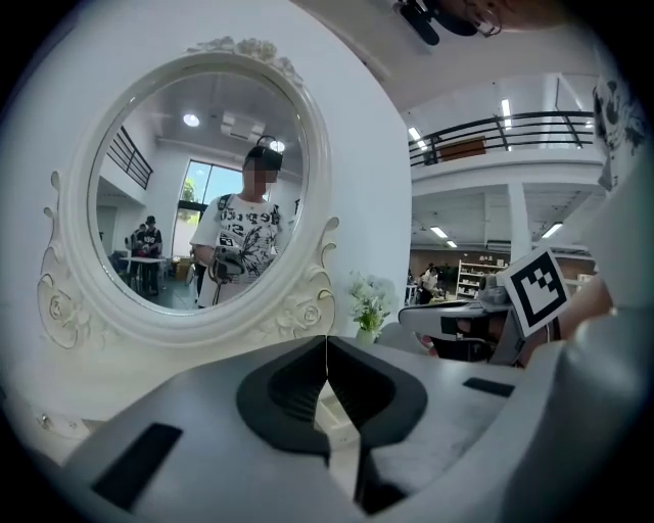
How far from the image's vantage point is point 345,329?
0.419m

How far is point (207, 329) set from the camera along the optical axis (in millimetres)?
209

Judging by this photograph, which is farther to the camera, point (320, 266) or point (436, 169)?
point (436, 169)

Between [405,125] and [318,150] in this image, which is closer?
[318,150]

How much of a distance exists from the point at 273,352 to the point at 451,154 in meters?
3.770

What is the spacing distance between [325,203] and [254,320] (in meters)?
0.280

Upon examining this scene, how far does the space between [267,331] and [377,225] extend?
48.4cm

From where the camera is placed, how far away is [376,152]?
0.528 metres

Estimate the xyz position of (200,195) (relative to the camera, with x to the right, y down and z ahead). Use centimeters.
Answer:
(-24.4, -12.7, 23.5)

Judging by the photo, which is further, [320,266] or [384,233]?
[384,233]

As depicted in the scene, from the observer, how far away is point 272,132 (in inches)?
11.31

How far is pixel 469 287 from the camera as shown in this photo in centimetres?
440.8

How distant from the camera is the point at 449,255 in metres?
4.686

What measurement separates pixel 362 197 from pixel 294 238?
28.9cm

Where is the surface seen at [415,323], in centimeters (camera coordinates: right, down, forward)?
(10.6, 7.5, 16.5)

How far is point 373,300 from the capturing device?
1.105 ft

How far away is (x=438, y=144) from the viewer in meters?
2.266

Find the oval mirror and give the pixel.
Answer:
[194,194]
